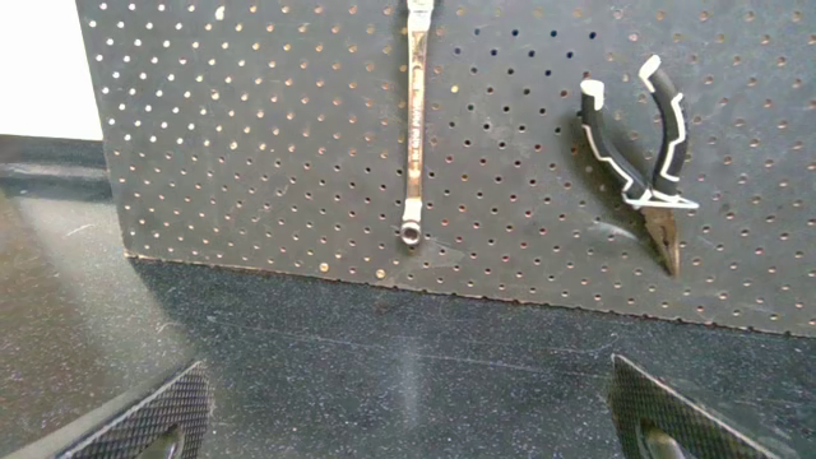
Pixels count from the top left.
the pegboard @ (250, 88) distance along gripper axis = 27.1 cm.
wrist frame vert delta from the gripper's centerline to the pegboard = Up: 2.8 cm.
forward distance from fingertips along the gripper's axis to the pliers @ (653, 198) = 21.3 cm.
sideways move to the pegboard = Left: 13.8 cm.
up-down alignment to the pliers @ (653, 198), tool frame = Down: 3.6 cm.
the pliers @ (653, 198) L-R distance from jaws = Right: 16.8 cm.
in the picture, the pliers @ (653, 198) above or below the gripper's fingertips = Above.
